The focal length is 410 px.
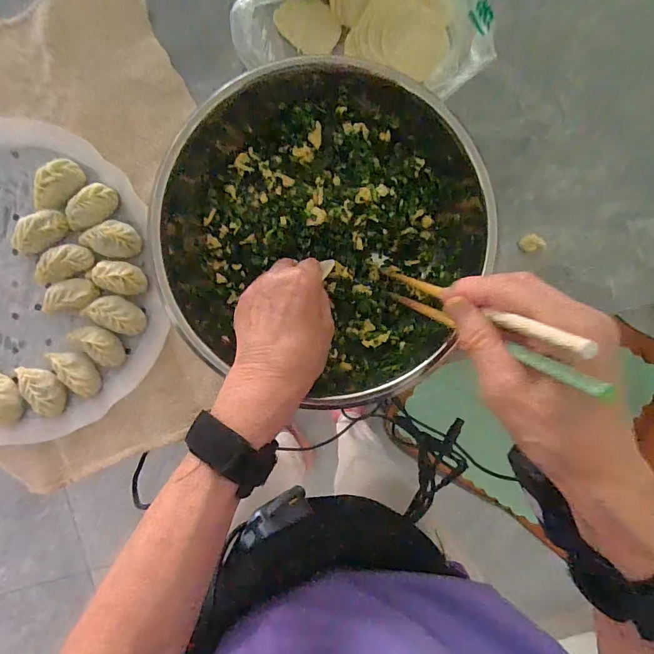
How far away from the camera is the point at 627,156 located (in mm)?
384

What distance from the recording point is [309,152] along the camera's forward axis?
342 mm

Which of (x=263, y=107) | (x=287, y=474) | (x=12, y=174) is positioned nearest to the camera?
(x=263, y=107)

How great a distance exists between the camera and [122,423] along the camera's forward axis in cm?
37.8

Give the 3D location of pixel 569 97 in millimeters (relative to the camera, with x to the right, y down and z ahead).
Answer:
(232, -220, 388)

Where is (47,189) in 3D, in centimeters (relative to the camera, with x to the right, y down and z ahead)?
(-24.6, -12.1, 35.7)

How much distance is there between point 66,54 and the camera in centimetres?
36.5

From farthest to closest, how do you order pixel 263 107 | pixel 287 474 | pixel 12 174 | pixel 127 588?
pixel 287 474, pixel 12 174, pixel 263 107, pixel 127 588

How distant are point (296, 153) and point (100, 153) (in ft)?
0.587

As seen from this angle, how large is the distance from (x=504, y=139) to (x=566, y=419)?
30.6 centimetres

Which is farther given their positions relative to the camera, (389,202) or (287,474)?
(287,474)

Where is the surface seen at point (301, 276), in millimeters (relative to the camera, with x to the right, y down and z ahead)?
(-17, -35, 280)

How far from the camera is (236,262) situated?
36.7 centimetres

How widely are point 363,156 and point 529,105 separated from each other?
0.180 m

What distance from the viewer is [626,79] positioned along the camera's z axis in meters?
0.387

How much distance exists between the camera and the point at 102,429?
0.380 metres

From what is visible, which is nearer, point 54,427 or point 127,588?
point 127,588

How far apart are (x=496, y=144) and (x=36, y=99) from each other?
1.419ft

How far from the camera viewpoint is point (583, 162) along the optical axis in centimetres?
38.6

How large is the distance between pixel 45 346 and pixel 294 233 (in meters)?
0.259

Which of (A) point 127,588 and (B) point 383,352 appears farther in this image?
(B) point 383,352

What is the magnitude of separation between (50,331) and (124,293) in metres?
0.088

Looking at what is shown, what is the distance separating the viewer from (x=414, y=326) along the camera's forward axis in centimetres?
35.7
